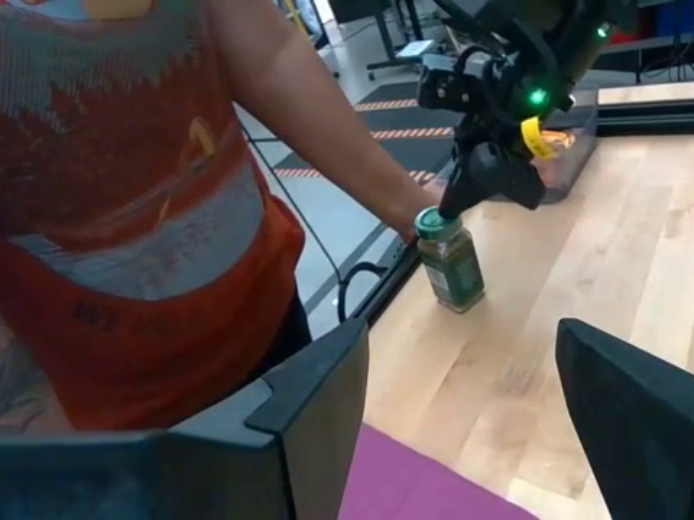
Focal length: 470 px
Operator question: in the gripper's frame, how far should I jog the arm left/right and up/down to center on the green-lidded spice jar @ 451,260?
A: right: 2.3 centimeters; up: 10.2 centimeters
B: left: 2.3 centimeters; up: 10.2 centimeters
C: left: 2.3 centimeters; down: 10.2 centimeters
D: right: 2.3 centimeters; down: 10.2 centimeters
D
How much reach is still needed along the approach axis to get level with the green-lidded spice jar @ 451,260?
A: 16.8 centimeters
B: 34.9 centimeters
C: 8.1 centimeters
B
